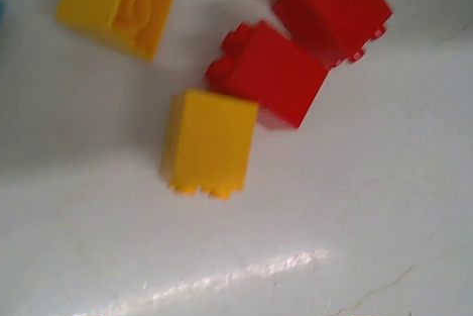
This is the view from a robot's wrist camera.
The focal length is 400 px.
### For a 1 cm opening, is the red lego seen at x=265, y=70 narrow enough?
No.

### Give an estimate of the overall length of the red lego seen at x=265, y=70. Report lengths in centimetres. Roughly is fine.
5 cm.

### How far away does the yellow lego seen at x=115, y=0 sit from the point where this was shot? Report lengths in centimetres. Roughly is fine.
15 cm.

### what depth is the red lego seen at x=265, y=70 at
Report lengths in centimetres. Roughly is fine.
17 cm.

